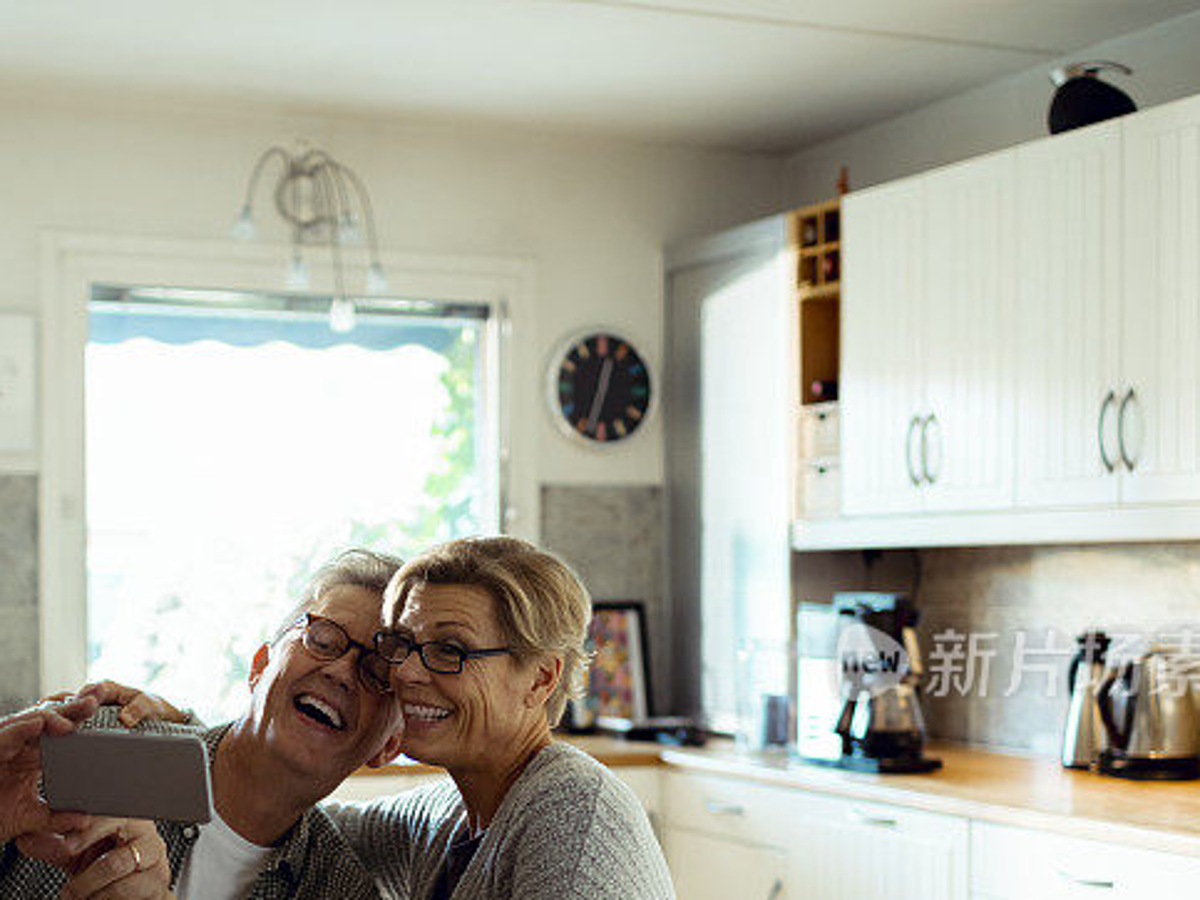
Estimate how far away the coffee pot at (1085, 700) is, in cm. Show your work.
Opposite edges: (1091, 630), (1080, 769)
Physical span: about 31.3 cm
Span in pixels = sqrt((1091 - 1080)^2 + (769 - 630)^2) = 139 px
Focal length: about 1700 px
Distance = focal length * physical span / span in pixels = 1700 * 31.3 / 139 = 382.8 cm
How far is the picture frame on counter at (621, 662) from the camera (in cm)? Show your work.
Opposite edges: (618, 602), (617, 720)
Physical span: about 34.2 cm
Span in pixels = sqrt((618 - 617)^2 + (720 - 602)^2) = 118 px
Distance = focal length * physical span / span in pixels = 1700 * 34.2 / 118 = 492.7 cm
